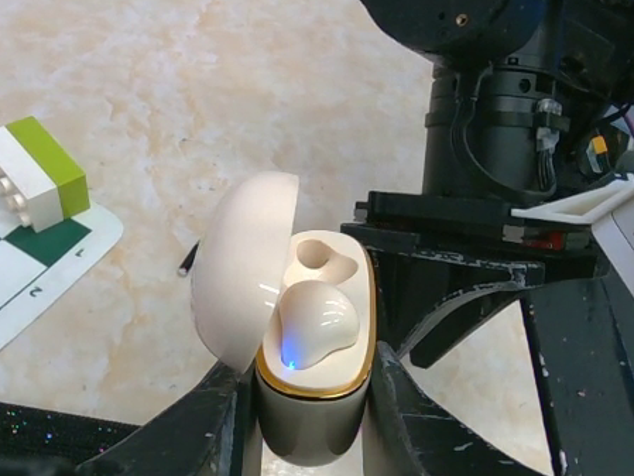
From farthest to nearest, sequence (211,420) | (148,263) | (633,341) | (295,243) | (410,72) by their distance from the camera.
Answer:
(410,72) → (633,341) → (148,263) → (295,243) → (211,420)

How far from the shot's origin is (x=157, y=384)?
0.33m

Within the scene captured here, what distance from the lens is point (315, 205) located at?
0.45 metres

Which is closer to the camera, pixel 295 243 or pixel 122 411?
pixel 295 243

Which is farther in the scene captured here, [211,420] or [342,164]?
[342,164]

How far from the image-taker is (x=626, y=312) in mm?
430

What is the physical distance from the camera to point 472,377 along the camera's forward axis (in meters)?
0.38

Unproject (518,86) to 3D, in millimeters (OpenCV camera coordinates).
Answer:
(86, -64, 265)

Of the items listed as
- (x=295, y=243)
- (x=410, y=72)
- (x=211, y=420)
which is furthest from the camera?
(x=410, y=72)

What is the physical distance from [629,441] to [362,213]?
0.740 ft

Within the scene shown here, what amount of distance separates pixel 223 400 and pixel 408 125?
0.45 meters

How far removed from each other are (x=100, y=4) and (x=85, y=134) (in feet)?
0.55

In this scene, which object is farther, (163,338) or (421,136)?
(421,136)

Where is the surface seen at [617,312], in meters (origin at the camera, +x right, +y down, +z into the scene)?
(0.212, 0.053, 0.428)

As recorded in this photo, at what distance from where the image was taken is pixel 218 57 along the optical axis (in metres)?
0.53

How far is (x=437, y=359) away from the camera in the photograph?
34.6 cm

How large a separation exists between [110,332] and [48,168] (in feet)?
0.36

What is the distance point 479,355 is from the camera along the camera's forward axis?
1.274ft

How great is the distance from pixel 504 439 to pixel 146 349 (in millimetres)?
217

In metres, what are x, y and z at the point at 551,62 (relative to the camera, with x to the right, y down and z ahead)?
(0.101, -0.075, 0.269)

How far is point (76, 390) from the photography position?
0.32 meters

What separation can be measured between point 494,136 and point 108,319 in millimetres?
236

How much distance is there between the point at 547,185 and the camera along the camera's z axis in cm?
27.2
